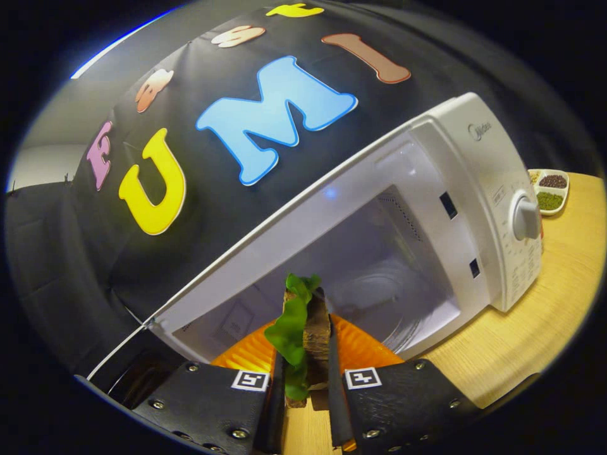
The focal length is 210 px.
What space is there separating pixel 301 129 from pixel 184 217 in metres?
0.400

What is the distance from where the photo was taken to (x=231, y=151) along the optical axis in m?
0.457

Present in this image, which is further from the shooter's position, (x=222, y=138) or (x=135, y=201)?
(x=135, y=201)

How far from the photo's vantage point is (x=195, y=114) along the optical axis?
1.457 feet

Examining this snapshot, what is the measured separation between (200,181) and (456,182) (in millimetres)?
533

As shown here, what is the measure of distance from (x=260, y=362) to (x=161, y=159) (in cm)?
64.0

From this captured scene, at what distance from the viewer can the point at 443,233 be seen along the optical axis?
14.0 centimetres

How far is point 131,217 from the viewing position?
1.699 ft

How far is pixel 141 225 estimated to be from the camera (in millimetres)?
519

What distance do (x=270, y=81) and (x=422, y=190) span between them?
1.700 ft

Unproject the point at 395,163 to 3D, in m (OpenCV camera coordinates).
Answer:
(0.064, -0.052, 0.129)

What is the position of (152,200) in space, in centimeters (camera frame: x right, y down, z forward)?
(-45.4, -9.8, 50.1)

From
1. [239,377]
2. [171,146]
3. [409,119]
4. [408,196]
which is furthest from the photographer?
[171,146]

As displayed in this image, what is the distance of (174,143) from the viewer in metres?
0.465

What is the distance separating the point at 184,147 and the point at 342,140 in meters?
0.416

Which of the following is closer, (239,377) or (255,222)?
(239,377)

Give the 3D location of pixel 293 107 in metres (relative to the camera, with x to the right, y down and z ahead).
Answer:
(-0.026, -0.329, 0.418)

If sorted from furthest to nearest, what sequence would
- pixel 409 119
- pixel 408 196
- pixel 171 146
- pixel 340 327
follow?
pixel 171 146 > pixel 409 119 > pixel 408 196 > pixel 340 327

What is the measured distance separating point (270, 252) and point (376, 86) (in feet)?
1.775

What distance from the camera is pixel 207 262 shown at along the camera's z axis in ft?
1.750

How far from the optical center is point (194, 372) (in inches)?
2.16

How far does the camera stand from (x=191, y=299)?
0.528 ft

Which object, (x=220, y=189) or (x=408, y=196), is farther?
(x=220, y=189)
